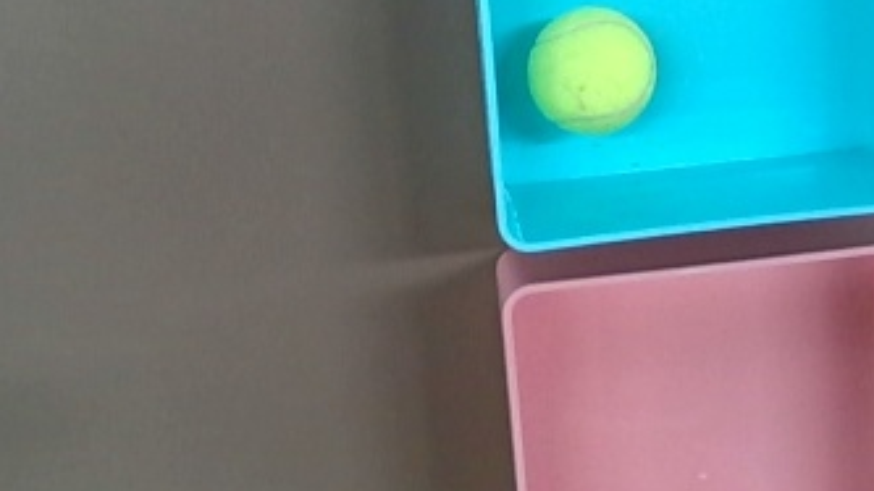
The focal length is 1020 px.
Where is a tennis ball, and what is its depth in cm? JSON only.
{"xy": [589, 69], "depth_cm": 51.0}
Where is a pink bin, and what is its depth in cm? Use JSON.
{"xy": [712, 424], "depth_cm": 59.6}
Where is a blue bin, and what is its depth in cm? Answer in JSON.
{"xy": [738, 190], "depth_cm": 50.9}
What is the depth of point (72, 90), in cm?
55.6
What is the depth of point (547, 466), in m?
0.599
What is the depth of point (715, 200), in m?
0.497
